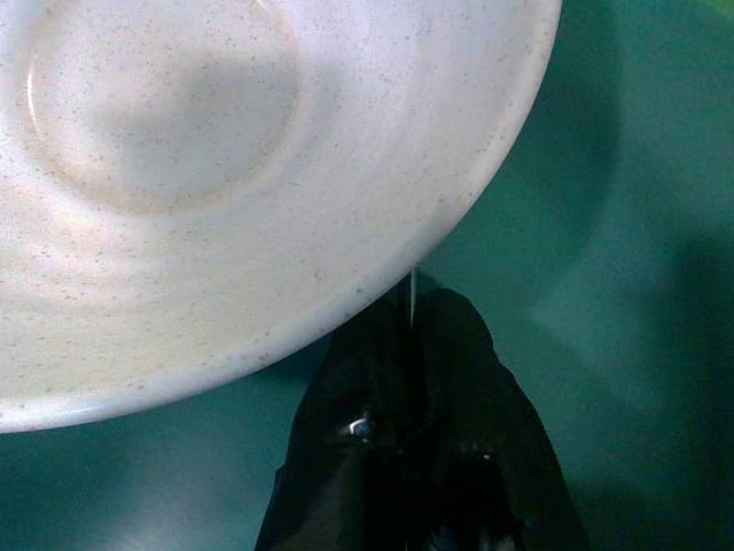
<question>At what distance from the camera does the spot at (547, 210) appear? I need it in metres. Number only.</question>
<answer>0.106</answer>
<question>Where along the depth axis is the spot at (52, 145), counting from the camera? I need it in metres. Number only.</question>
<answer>0.106</answer>
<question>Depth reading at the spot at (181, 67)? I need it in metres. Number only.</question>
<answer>0.107</answer>
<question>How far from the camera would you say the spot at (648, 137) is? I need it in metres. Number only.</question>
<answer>0.108</answer>
